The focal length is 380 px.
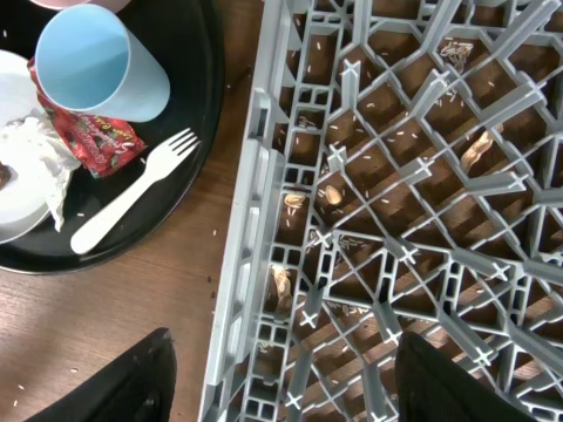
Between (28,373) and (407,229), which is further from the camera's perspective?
(28,373)

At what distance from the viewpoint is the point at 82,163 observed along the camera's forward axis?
33.6 centimetres

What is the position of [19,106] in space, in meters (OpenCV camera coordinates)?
(-0.260, -0.104, 0.373)

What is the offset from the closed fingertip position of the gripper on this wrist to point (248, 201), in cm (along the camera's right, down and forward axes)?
(-2.0, -4.1, 14.8)

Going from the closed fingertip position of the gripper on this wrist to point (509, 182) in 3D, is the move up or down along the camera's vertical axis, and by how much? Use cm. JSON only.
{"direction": "up", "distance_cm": 5.2}

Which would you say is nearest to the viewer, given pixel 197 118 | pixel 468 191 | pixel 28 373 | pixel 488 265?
pixel 488 265

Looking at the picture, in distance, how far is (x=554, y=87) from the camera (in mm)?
293

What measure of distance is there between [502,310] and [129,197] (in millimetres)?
330

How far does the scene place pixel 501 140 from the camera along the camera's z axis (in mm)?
291

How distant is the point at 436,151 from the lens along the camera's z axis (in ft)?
1.009

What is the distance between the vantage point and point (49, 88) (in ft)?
0.910

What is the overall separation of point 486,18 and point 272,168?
21.1 centimetres

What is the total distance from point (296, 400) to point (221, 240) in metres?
0.146

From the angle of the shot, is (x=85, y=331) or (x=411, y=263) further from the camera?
(x=85, y=331)

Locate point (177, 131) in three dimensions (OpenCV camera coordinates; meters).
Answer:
(-0.095, -0.073, 0.348)

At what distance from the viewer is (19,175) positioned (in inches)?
14.73

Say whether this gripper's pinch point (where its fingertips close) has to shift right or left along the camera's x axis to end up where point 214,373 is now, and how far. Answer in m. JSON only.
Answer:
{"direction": "left", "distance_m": 0.042}

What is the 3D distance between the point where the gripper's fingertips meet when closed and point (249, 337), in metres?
0.223

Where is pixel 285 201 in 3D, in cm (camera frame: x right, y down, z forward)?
(0.4, -0.8, 32.6)

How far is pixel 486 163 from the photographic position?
11.95 inches

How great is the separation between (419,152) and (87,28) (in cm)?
27.9

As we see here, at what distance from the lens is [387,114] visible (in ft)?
1.044

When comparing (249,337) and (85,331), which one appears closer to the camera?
(249,337)

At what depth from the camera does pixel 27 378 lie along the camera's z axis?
1.242 feet

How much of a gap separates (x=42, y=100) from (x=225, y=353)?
0.271m

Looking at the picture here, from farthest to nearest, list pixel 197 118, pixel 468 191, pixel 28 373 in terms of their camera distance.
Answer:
pixel 28 373 > pixel 197 118 > pixel 468 191

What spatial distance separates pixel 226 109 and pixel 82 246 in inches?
7.40
